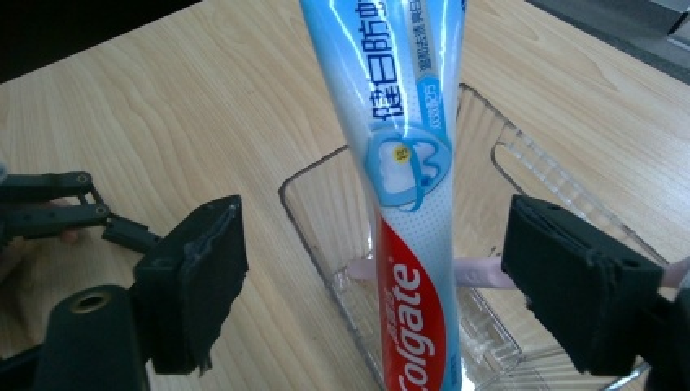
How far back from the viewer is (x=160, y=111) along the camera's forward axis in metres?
0.324

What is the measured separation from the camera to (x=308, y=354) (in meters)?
0.204

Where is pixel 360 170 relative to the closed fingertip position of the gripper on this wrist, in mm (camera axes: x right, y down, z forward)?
(-3, -15, 15)

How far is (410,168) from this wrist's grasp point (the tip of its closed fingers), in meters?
0.020

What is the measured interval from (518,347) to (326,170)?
151 mm

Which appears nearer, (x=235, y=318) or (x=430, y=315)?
(x=430, y=315)

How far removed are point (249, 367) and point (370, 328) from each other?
0.240ft

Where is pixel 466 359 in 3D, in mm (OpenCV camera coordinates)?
(68, 92, 197)

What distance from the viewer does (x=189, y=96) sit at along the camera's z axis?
33.1 centimetres

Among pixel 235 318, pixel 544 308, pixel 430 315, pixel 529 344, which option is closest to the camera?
pixel 544 308

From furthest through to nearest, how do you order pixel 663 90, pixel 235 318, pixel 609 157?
pixel 663 90, pixel 609 157, pixel 235 318

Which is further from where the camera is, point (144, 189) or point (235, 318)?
point (144, 189)

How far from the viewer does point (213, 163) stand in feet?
0.937

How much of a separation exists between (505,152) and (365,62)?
0.233 feet

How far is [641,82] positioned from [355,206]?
0.288m

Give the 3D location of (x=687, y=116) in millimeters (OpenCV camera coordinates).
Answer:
(265, -61, 272)

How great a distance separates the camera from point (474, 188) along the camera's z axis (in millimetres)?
172

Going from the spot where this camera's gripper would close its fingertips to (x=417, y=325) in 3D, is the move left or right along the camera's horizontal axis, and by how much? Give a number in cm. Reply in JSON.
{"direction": "right", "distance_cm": 1.9}

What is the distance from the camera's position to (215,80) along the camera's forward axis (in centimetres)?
34.0

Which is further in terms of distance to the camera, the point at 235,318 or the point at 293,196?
the point at 235,318

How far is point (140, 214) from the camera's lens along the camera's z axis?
0.266 metres

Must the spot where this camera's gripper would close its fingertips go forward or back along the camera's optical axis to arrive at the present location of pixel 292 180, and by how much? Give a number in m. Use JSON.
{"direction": "forward", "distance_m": 0.028}

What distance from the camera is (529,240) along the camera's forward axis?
3.27 inches

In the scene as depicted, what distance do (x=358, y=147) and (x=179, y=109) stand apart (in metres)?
0.261

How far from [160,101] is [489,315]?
327 mm

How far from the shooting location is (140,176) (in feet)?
0.935

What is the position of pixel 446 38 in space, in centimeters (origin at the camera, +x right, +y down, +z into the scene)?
(3.4, -5.2, 11.7)
